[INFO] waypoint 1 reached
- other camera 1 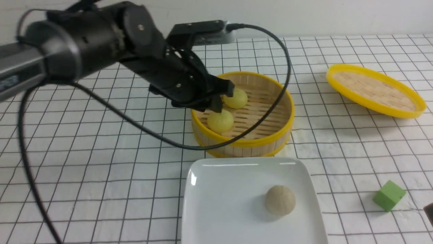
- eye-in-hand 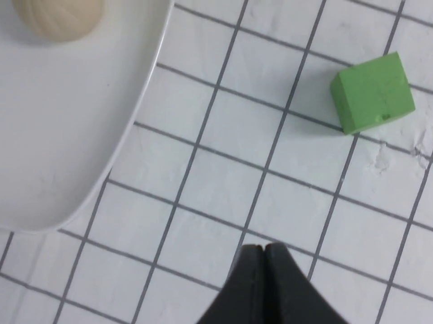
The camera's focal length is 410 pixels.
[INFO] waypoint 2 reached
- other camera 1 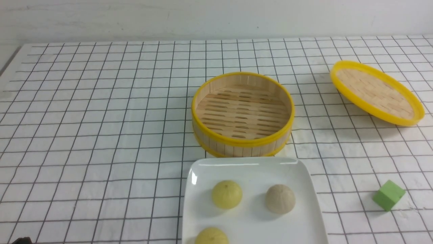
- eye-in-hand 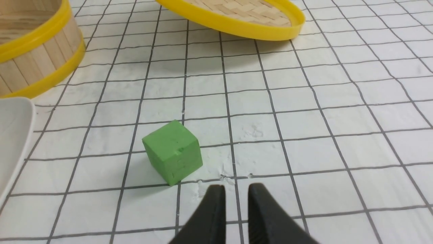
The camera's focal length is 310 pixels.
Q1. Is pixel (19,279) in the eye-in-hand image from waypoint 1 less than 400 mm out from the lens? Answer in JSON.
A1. {"estimate": true}

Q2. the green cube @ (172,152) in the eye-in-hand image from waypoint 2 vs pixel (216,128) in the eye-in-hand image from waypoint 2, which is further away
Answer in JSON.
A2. {"estimate": "pixel (216,128) in the eye-in-hand image from waypoint 2"}

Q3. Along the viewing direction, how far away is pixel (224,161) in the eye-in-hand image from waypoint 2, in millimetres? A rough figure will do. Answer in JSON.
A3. {"estimate_mm": 263}

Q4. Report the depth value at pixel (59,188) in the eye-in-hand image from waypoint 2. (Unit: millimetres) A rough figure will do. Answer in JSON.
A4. {"estimate_mm": 256}

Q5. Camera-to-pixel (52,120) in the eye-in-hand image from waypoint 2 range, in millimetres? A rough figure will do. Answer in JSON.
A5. {"estimate_mm": 318}

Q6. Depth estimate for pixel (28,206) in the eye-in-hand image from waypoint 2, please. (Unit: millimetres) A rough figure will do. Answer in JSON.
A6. {"estimate_mm": 245}

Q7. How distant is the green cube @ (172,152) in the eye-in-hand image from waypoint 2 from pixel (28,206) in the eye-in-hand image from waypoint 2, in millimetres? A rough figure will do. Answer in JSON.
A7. {"estimate_mm": 125}

